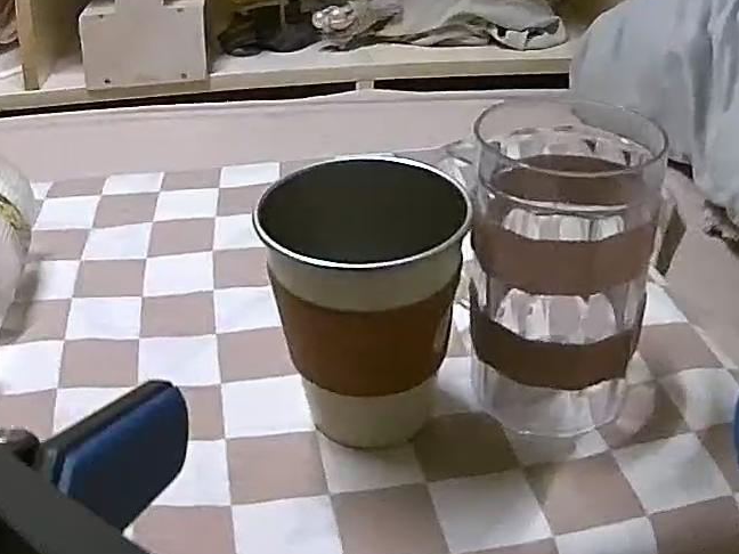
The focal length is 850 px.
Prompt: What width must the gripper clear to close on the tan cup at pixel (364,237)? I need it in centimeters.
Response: About 7.1 cm.

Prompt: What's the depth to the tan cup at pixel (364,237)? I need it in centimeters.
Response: About 35.5 cm.

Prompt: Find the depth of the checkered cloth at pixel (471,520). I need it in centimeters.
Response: About 31.5 cm.

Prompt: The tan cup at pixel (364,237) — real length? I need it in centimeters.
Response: About 11.8 cm.

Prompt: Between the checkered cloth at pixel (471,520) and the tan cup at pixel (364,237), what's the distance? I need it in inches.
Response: About 4.9 in.

